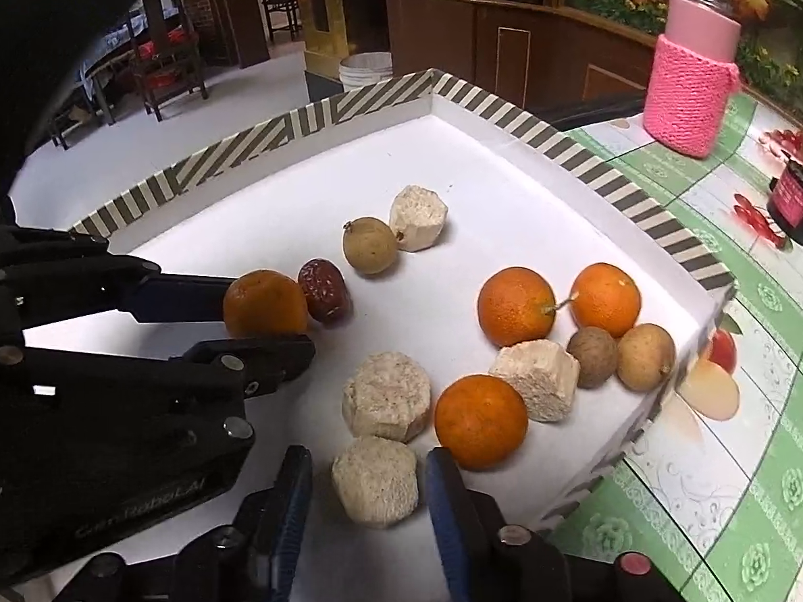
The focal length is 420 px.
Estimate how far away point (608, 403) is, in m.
0.142
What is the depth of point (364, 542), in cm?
12.4
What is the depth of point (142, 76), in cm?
212.3
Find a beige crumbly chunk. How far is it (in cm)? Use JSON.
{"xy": [386, 397], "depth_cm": 13.3}
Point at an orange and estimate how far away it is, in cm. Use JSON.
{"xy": [480, 418], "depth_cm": 12.1}
